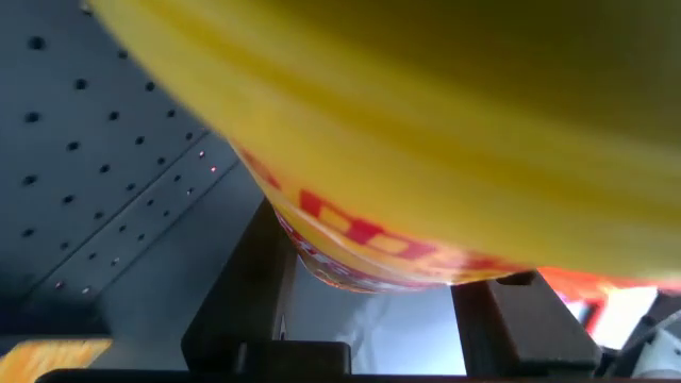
Point (50, 357) appears at a camera distance of 192 millimetres.
Between point (7, 25) and point (137, 90), the one that comes first in depth is point (7, 25).
The camera is separated from point (68, 30) by 140 millimetres.
